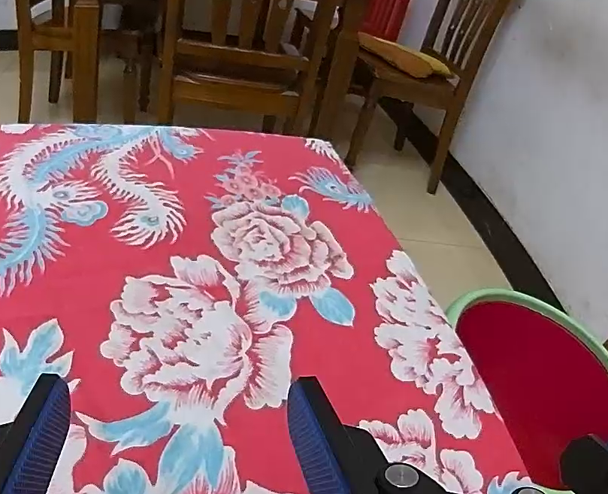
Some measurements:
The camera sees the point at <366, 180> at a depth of 174 centimeters.
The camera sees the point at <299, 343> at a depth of 31 centimeters.
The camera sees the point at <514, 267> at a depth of 149 centimeters.
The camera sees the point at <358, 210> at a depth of 46 centimeters.
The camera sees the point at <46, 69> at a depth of 184 centimeters.
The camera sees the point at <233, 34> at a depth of 100 centimeters.
